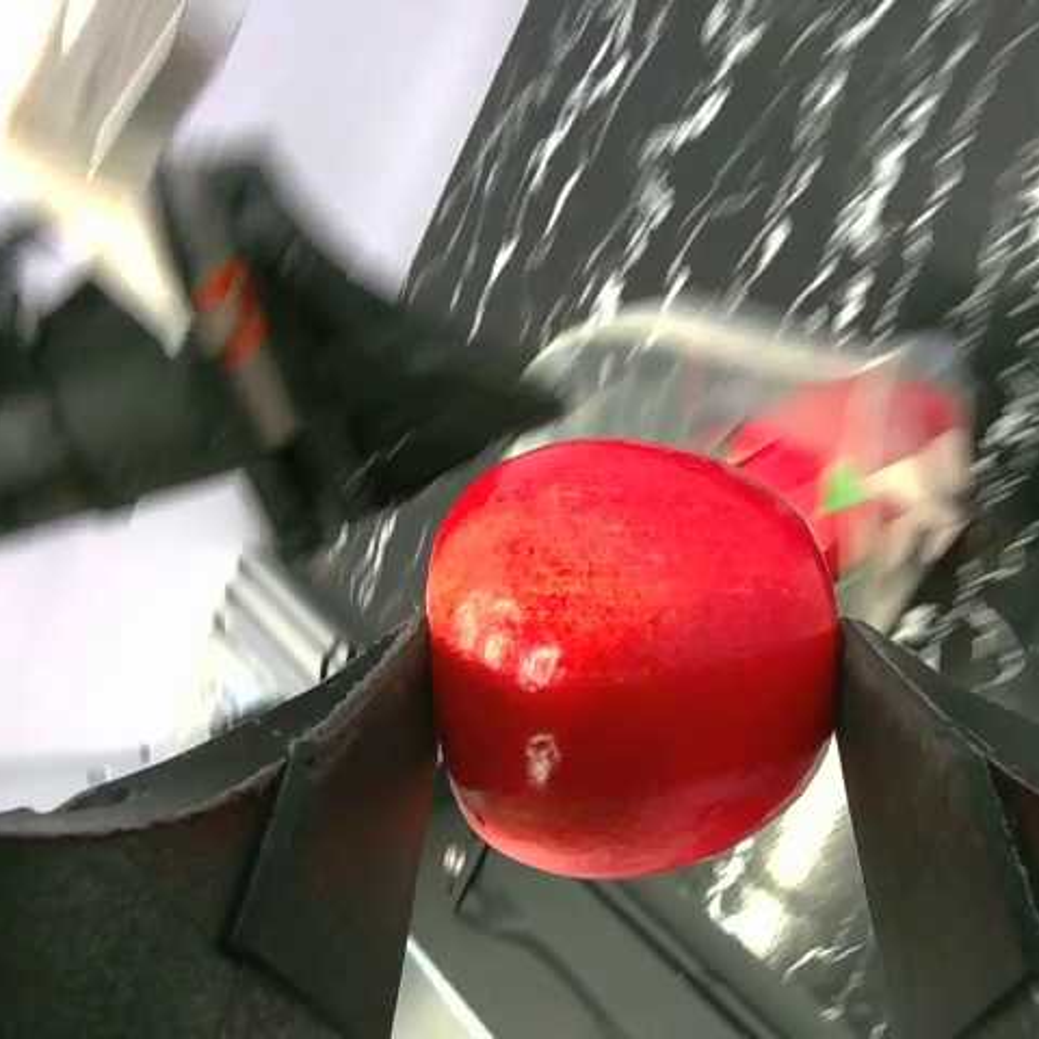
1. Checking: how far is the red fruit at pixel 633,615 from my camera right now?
4.7 inches
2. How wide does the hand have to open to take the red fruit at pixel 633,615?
2.5 inches
